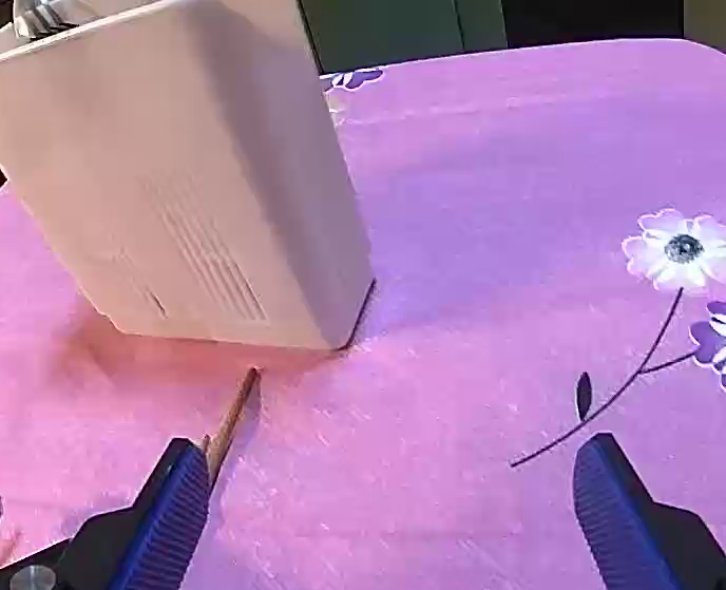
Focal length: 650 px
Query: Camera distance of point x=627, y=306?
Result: 248 mm
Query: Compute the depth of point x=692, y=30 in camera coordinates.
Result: 801 mm
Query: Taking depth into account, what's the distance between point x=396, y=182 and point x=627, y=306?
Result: 150 mm
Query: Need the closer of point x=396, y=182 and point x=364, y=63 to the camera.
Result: Point x=396, y=182
